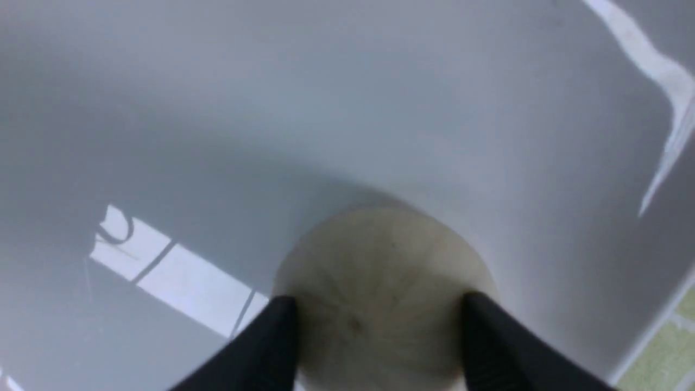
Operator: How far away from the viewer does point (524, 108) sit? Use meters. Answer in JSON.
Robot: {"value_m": 0.12}
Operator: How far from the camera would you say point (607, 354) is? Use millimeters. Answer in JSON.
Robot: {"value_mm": 135}
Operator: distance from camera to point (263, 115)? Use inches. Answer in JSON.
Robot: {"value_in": 6}
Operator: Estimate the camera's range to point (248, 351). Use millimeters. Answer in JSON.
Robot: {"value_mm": 89}
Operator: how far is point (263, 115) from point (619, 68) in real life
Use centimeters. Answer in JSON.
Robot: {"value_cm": 9}
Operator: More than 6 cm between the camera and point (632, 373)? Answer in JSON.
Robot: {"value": true}
